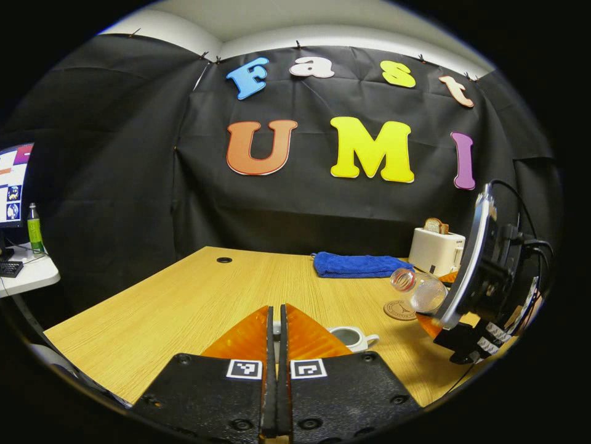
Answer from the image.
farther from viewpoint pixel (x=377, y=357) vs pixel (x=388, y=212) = pixel (x=388, y=212)
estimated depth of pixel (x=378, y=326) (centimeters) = 28
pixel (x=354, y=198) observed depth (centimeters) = 70
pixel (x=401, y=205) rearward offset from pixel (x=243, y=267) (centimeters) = 14
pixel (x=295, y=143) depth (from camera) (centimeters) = 73
